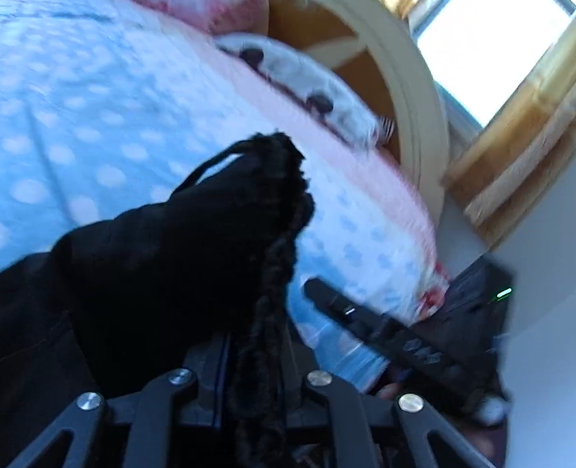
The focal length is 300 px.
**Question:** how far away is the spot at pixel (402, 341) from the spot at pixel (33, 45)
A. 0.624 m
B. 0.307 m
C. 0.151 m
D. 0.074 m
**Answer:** A

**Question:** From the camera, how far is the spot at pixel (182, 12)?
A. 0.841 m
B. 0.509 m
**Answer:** A

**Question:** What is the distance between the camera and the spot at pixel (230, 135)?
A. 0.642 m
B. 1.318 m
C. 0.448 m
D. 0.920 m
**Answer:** C

